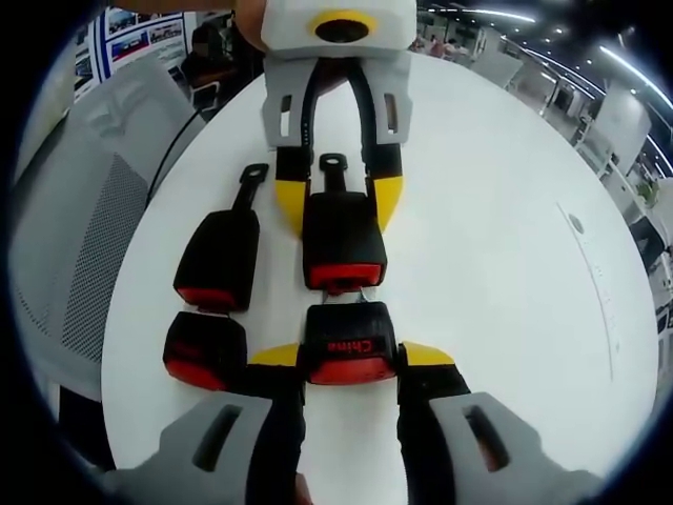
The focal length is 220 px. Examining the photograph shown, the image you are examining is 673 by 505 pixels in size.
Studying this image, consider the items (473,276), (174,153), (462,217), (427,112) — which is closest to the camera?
(473,276)

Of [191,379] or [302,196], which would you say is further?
[302,196]

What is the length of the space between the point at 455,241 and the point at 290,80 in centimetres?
18.6

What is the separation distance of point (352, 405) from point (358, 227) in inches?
4.52

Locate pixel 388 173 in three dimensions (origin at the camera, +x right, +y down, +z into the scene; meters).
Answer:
(0.032, -0.054, 0.144)

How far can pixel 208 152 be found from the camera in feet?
0.821

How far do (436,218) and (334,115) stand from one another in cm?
22.5

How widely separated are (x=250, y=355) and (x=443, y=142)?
1.093 feet

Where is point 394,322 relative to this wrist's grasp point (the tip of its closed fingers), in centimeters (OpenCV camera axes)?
(3.2, -1.3, 2.0)

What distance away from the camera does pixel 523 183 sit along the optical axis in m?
0.244

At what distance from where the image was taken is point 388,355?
0.359ft

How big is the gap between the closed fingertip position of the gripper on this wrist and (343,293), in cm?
4.1

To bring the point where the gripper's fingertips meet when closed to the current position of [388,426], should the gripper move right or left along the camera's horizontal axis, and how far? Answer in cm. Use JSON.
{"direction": "right", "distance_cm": 2.5}

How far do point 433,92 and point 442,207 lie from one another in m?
0.391

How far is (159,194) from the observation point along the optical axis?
0.678 ft

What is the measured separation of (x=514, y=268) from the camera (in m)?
0.176

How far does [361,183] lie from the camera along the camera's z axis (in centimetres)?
21.6

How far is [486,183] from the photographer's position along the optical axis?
23.3 centimetres

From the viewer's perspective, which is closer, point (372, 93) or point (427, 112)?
point (372, 93)

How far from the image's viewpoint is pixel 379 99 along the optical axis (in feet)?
0.372

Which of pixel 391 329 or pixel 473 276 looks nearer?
pixel 391 329

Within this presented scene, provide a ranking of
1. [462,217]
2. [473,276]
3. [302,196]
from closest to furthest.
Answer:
[302,196]
[473,276]
[462,217]

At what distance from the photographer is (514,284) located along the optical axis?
0.166 metres

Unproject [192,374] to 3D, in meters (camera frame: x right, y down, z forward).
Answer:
(-0.084, 0.069, 0.091)

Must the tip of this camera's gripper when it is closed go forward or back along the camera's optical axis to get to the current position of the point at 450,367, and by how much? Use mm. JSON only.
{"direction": "back", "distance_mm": 46}

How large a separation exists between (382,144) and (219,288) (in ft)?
0.446

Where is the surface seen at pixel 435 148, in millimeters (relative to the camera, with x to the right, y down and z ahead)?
(125, -137, 256)
